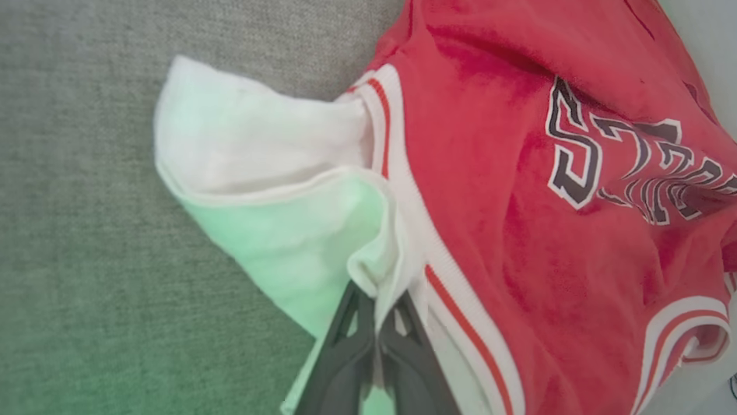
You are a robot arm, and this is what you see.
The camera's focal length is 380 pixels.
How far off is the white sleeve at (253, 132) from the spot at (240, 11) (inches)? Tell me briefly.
Estimated: 1.6 inches.
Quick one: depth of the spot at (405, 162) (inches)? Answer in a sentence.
It's 4.8 inches away.
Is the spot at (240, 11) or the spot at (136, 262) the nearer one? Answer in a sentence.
It looks like the spot at (136, 262) is nearer.
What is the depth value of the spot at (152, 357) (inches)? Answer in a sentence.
The depth is 3.7 inches.
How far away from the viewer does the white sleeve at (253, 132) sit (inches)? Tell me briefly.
Roughly 4.2 inches.
